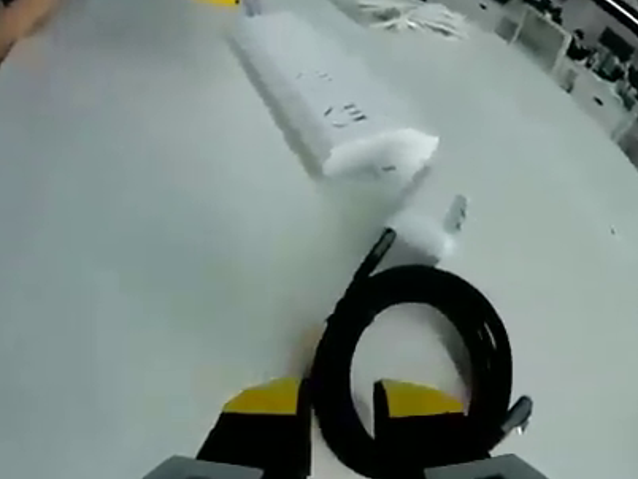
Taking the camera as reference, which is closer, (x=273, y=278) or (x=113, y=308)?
(x=113, y=308)

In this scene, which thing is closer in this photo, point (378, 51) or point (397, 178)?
point (397, 178)

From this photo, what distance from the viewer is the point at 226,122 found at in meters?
0.21

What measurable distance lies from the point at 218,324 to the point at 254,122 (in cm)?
14.2

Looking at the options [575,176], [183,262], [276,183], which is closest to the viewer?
[183,262]

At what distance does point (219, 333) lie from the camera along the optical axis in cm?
13.4

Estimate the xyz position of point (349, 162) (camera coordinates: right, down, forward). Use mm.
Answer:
(19, -48, 206)

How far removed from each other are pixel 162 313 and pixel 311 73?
0.19 m

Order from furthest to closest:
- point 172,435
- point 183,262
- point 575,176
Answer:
1. point 575,176
2. point 183,262
3. point 172,435

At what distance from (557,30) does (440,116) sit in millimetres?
2158

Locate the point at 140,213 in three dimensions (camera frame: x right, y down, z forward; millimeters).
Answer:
(-91, -13, 154)

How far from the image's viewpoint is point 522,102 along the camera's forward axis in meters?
0.43

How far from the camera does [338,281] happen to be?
0.17 m

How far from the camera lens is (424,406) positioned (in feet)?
0.28

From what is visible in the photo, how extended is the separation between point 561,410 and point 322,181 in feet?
0.70

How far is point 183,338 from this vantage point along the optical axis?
12.8cm

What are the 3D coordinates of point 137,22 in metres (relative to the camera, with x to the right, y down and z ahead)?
(-0.207, -0.238, 0.275)

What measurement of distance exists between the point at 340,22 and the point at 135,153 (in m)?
0.35

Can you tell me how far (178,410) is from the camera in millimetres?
111

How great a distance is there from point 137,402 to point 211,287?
0.06m

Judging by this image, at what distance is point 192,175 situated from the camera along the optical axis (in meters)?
0.18

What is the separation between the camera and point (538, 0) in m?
3.03
